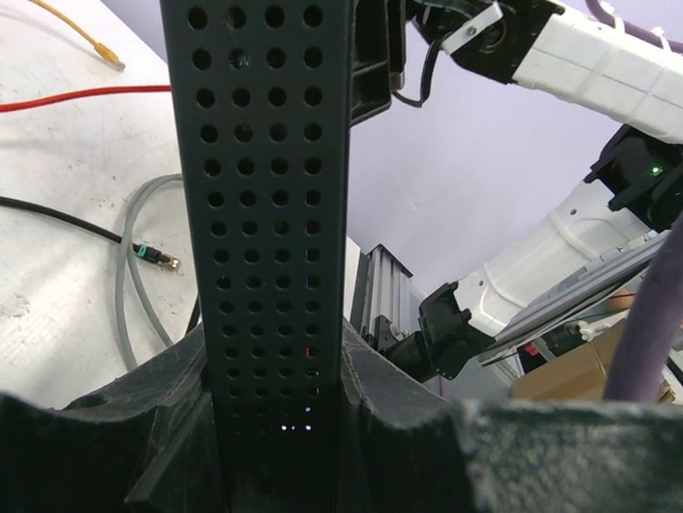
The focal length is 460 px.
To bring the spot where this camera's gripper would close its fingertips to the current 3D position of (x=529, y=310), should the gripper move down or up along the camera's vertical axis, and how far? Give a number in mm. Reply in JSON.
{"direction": "down", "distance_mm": 85}

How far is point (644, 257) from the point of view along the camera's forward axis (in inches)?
31.89

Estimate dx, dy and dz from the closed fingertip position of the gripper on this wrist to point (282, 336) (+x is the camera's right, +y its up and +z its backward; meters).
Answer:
(0.008, 0.004, 0.060)

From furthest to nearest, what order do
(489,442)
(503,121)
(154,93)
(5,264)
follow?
(503,121)
(154,93)
(5,264)
(489,442)

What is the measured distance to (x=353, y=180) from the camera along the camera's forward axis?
2.710ft

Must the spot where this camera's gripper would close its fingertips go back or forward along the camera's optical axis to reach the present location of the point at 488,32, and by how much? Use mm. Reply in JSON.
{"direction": "forward", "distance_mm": 171}

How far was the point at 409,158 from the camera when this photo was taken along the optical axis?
796mm

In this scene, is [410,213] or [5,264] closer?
[5,264]

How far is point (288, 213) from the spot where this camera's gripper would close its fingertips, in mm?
78

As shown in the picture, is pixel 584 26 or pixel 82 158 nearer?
pixel 584 26

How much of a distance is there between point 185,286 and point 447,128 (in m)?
0.515

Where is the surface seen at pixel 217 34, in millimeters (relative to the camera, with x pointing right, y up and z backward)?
(-18, 32, -65)

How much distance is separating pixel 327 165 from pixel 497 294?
494mm

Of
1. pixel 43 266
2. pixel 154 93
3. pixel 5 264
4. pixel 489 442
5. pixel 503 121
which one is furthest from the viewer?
pixel 503 121

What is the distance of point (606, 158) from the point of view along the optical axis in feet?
1.555

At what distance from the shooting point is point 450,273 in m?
0.901

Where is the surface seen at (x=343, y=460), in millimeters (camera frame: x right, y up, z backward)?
(0, -14, -31)

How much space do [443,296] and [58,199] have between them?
0.433m

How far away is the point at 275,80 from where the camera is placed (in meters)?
0.068

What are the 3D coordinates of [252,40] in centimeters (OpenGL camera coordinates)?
(-1.3, 3.1, -6.5)

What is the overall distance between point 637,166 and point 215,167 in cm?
47.4

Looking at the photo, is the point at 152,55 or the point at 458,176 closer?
the point at 152,55

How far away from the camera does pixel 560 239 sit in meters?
0.491

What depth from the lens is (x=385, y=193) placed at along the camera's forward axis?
833mm

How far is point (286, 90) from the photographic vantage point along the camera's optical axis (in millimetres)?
69

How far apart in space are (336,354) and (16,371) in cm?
28.8

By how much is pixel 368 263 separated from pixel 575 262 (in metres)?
0.400
